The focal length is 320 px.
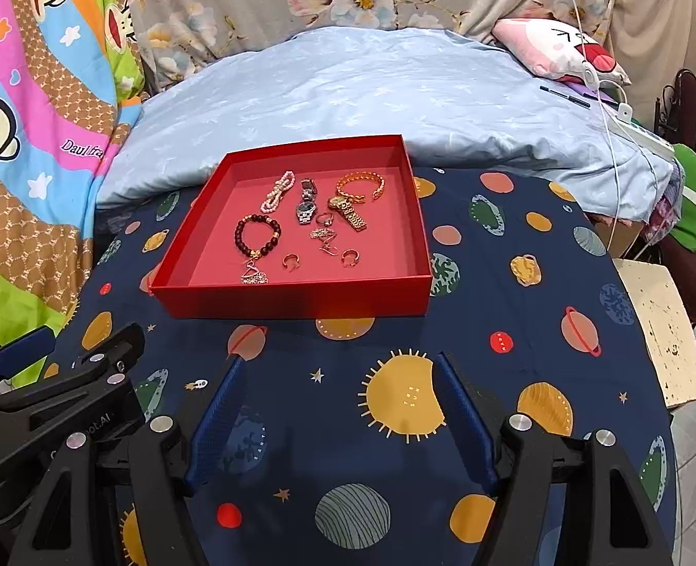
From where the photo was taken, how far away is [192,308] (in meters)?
0.267

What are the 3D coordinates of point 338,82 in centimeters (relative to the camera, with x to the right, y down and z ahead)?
(-1.9, -42.7, 59.0)

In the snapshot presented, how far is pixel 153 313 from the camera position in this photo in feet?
0.964

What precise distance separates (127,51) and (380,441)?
117.8 centimetres

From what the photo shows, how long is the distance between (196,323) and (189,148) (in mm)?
342

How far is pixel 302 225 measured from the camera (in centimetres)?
35.1

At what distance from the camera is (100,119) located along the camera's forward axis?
1.646 feet

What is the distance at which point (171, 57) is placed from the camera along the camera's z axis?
0.841 metres

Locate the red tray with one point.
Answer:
(297,301)

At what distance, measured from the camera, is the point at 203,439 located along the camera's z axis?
67mm

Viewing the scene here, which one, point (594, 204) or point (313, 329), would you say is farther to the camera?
point (594, 204)

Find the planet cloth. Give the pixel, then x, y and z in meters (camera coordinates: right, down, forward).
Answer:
(493,345), at (0.118, 0.050, 0.236)

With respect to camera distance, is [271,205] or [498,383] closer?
[498,383]

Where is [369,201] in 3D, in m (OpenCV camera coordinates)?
(0.026, -0.096, 0.367)

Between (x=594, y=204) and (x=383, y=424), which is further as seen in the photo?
(x=594, y=204)

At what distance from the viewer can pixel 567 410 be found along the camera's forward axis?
0.190 metres

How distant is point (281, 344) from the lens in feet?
0.842

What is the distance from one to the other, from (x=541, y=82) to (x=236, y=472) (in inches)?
38.87

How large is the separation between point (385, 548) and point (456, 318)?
0.186m
